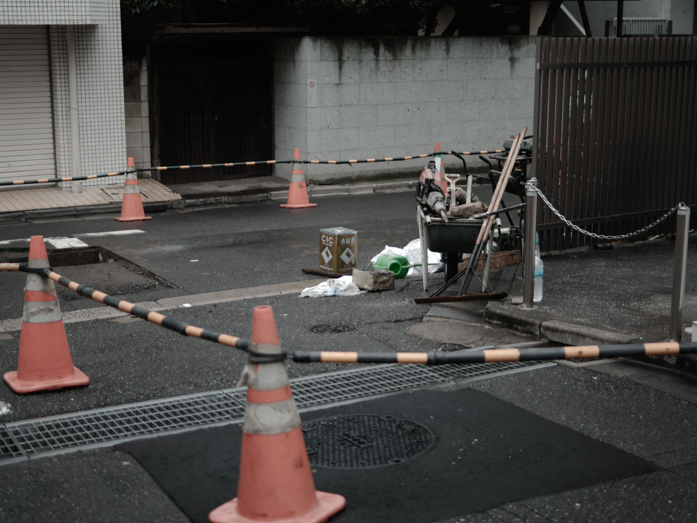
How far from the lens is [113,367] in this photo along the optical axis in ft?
21.6

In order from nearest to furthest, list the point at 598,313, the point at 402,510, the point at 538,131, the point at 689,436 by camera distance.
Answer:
the point at 402,510 < the point at 689,436 < the point at 598,313 < the point at 538,131

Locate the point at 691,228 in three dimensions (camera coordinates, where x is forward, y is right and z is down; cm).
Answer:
(1160, 470, -45)

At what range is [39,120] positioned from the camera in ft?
51.3

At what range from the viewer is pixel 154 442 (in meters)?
5.12

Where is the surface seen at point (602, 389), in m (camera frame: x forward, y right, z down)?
(5.95, 1.79, 0.90)

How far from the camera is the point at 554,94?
9.79 m

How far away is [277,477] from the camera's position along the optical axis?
3.95m

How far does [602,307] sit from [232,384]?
3.56 metres

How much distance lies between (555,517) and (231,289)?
18.3ft

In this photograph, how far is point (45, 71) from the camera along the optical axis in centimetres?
1551

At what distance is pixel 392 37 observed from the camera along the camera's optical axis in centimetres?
1740

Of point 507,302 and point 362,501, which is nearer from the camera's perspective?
point 362,501

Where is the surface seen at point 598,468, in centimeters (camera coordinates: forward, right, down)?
(469, 139, 115)

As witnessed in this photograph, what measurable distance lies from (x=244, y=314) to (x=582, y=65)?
5.03m

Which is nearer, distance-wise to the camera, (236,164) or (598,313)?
(598,313)

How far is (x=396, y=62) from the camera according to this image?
1756 centimetres

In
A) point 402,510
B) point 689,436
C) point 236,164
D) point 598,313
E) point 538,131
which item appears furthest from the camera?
point 236,164

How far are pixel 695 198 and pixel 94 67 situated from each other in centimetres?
1044

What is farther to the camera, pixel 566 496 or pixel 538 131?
pixel 538 131

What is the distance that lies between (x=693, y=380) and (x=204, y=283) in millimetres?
5317

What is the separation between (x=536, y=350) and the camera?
14.0ft

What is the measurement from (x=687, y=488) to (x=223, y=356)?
3703mm
